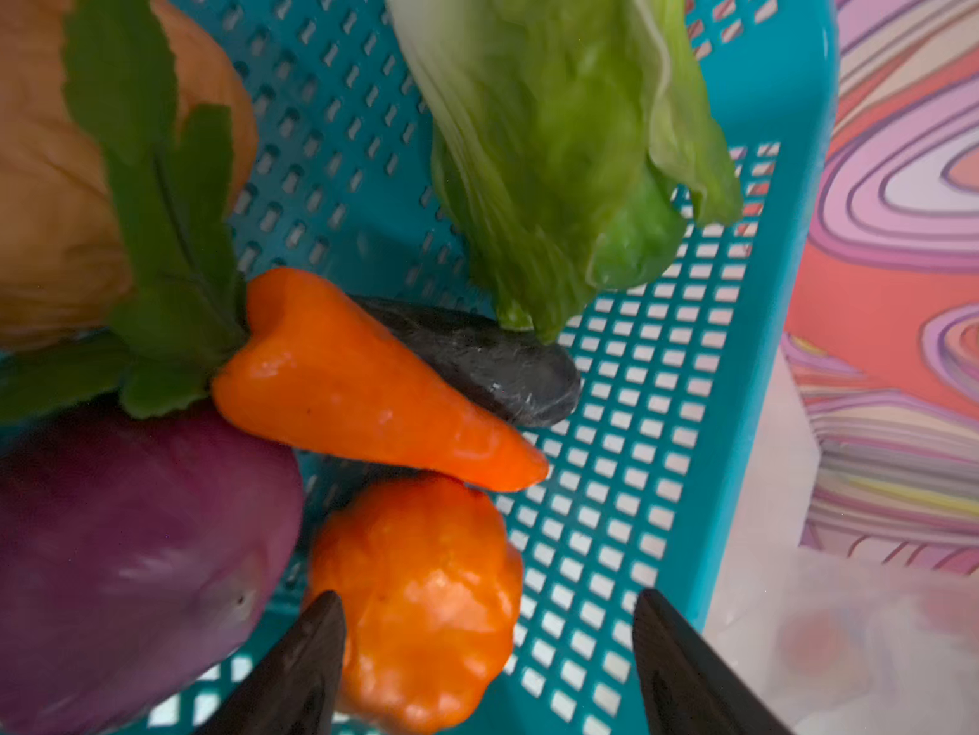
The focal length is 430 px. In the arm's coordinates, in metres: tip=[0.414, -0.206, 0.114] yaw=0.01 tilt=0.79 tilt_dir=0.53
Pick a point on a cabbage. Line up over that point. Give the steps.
Cabbage: at (566, 96)
Spot straight below the gripper: (366, 528)
Offset right in the picture ≈ 0.032 m
Offset up in the picture ≈ 0.114 m
Picture right, in the arm's axes = (cos(yaw), sin(yaw)) = (cos(0.01), sin(0.01)) = (1.000, 0.010)
Picture up, in the arm's axes = (-sin(yaw), cos(yaw)) = (-0.010, 1.000)
Move = offset right × picture right + offset up × picture up = 0.032 × (1.000, 0.010) + 0.114 × (-0.010, 1.000) = (0.031, 0.114) m
Target = tip + move = (0.414, -0.206) + (0.031, 0.114) = (0.445, -0.092) m
Distance to move = √(0.031² + 0.114²) = 0.118 m
Lined up to begin with (within 0.02 m)? 0.118 ≥ 0.02, so no
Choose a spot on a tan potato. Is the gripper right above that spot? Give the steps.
Tan potato: at (0, 257)
Spot straight below the gripper: (366, 528)
Offset right in the picture ≈ -0.071 m
Offset up in the picture ≈ 0.072 m
Picture right, in the arm's axes = (cos(yaw), sin(yaw)) = (cos(0.01), sin(0.01)) = (1.000, 0.010)
Picture up, in the arm's axes = (-sin(yaw), cos(yaw)) = (-0.010, 1.000)
Move = offset right × picture right + offset up × picture up = -0.071 × (1.000, 0.010) + 0.072 × (-0.010, 1.000) = (-0.072, 0.071) m
Target = tip + move = (0.414, -0.206) + (-0.072, 0.071) = (0.342, -0.135) m
Distance to move = √((-0.072)² + 0.071²) = 0.101 m
Lined up (within 0.02 m)? 0.101 ≥ 0.02, so no
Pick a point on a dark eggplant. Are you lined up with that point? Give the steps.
Dark eggplant: at (519, 376)
Spot straight below the gripper: (366, 528)
Offset right in the picture ≈ 0.066 m
Offset up in the picture ≈ 0.041 m
Picture right, in the arm's axes = (cos(yaw), sin(yaw)) = (cos(0.01), sin(0.01)) = (1.000, 0.010)
Picture up, in the arm's axes = (-sin(yaw), cos(yaw)) = (-0.010, 1.000)
Move = offset right × picture right + offset up × picture up = 0.066 × (1.000, 0.010) + 0.041 × (-0.010, 1.000) = (0.066, 0.042) m
Target = tip + move = (0.414, -0.206) + (0.066, 0.042) = (0.480, -0.164) m
Distance to move = √(0.066² + 0.042²) = 0.078 m
Lined up (within 0.02 m)? 0.078 ≥ 0.02, so no
